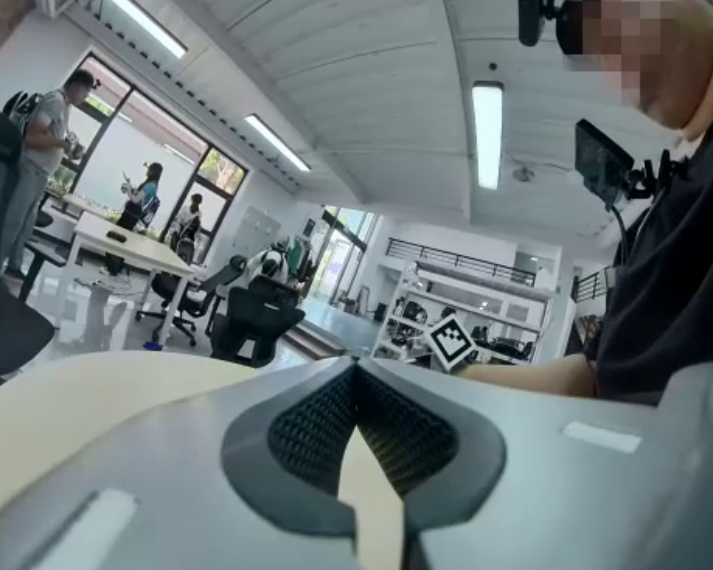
Along the viewing direction, how far away is pixel (x=426, y=187)? (in metres)
The depth is 3.11 metres.
What's the range from the camera to pixel (x=482, y=205)? (in metres)
2.99 metres.
Give the depth of pixel (x=333, y=160) relative to the camera. (in metres)
Looks like 3.12 metres.
I want to know how far pixel (x=151, y=320) is from the camera. (in metres)
It's 2.05 metres away.
Tell me the distance between pixel (x=267, y=50) and pixel (x=482, y=205). (in metres)
Close to 3.27 metres.
